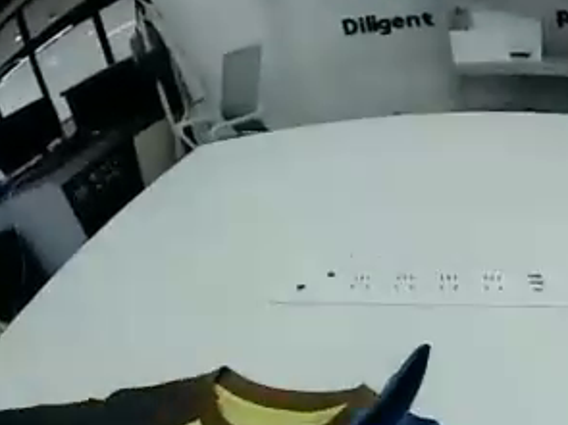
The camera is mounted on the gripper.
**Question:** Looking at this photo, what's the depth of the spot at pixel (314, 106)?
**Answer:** 100.5 in

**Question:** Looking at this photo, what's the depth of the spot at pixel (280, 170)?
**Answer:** 28.5 in

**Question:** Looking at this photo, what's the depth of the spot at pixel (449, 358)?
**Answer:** 10.7 in

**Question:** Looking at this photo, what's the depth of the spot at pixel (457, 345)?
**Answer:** 11.1 in

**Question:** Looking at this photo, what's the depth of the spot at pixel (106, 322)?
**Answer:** 17.7 in

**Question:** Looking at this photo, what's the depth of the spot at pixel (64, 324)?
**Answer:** 18.7 in

